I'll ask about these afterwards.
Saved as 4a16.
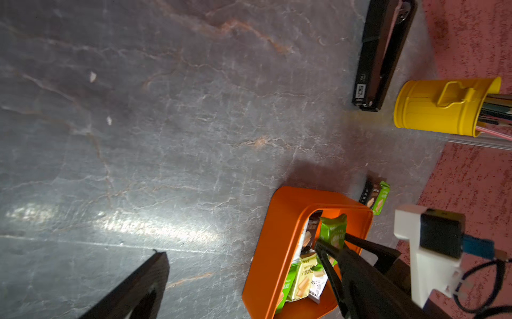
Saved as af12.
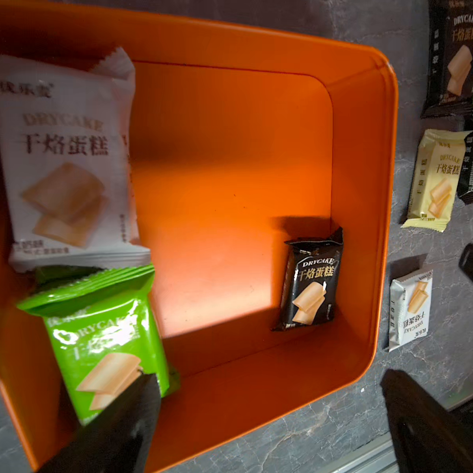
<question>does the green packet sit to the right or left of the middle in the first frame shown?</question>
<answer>right</answer>
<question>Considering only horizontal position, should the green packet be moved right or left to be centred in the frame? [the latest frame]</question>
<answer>right</answer>
